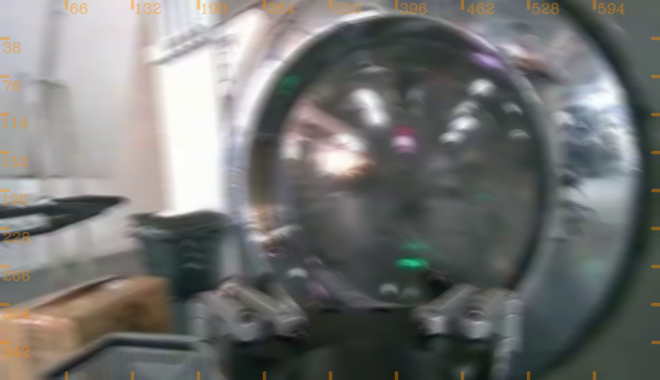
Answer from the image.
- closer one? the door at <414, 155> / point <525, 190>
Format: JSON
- {"estimate": "point <525, 190>"}
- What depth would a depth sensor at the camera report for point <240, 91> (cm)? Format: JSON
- {"estimate_cm": 53.2}
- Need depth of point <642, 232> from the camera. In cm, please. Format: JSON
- {"estimate_cm": 30.4}
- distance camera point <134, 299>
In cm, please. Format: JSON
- {"estimate_cm": 112.7}
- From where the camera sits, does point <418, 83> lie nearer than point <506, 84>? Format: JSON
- {"estimate": false}
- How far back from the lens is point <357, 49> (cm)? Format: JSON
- {"estimate_cm": 45.6}
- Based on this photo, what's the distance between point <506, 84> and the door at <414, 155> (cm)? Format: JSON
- {"estimate_cm": 13.3}
